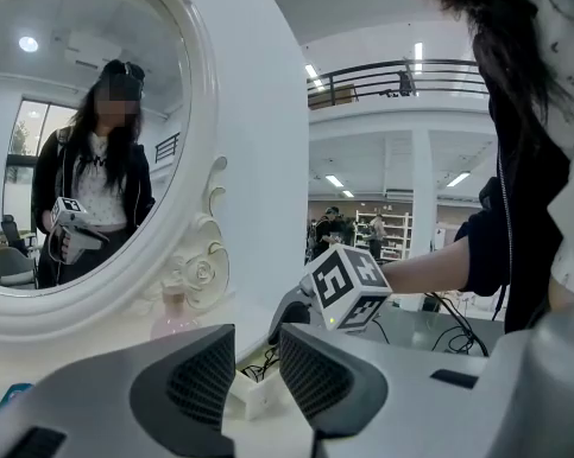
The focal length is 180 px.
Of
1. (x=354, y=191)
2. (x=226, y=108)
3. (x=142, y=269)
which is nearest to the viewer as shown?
(x=142, y=269)

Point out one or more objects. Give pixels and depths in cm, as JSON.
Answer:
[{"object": "small drawer", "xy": [262, 398], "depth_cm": 19.0}]

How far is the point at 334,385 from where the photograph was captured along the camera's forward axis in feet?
0.203

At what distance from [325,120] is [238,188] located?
9.097ft

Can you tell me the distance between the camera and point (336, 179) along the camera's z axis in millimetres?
4327

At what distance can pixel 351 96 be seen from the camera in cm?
259.9

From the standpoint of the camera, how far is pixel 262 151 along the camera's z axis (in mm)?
477

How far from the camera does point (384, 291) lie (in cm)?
18.3

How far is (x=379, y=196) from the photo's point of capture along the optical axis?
4.511 metres

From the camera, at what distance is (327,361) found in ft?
0.221

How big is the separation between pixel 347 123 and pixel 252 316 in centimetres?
287.8

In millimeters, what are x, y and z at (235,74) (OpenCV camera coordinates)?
(-110, -376, 343)

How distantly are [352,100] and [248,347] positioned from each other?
3540 mm

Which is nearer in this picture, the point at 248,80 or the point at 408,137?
the point at 248,80

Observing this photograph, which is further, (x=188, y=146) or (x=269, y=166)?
(x=269, y=166)

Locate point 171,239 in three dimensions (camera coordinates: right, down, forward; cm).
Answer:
(-17.9, 1.5, 24.4)

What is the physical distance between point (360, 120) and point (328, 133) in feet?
1.671

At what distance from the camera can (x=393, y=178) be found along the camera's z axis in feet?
12.738
